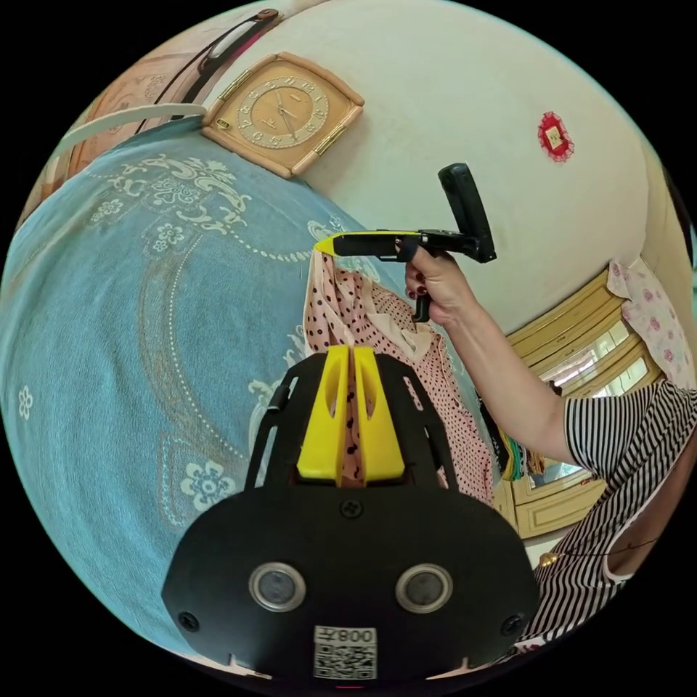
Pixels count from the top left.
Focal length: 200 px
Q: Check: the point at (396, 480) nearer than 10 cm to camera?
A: Yes.
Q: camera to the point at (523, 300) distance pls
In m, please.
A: 1.120 m.
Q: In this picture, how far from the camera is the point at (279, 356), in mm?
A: 190 mm.
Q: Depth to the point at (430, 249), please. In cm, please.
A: 21.8 cm.
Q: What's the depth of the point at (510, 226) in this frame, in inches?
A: 26.0 in.
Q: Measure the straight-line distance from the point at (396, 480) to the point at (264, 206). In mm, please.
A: 421 mm.
